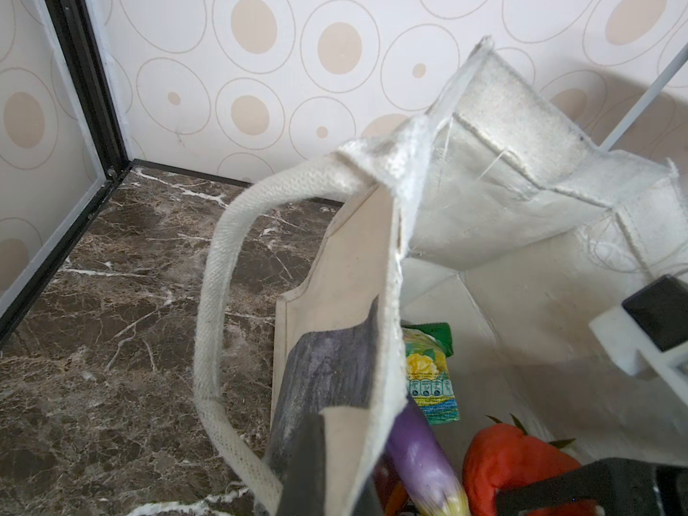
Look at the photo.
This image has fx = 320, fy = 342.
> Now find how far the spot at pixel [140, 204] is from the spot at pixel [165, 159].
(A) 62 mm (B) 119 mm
B
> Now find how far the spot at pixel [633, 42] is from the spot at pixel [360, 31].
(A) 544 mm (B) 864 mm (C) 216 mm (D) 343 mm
D
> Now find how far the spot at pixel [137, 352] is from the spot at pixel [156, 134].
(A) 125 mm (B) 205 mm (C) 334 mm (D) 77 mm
C
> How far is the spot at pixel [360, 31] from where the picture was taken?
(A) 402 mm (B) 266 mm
A
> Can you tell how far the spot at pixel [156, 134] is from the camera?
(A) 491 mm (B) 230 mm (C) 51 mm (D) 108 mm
A
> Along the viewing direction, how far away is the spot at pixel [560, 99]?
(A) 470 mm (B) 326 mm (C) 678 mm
A
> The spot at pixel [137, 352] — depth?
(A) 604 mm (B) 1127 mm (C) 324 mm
C
